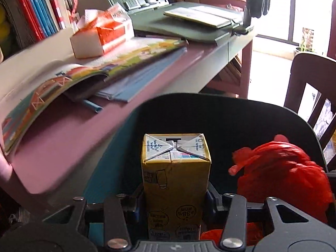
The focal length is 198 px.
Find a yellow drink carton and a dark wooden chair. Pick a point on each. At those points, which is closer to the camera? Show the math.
Yellow drink carton: pixel (175, 171), depth ≈ 11.1 cm
Dark wooden chair: pixel (334, 90), depth ≈ 26.7 cm
Compare the depths: 11.1 < 26.7
Answer: yellow drink carton
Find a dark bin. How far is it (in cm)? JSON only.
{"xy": [229, 111], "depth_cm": 25.3}
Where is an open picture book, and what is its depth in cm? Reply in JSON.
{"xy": [78, 75], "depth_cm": 24.3}
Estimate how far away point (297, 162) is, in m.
0.120
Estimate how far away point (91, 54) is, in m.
0.350
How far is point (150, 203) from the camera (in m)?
0.120
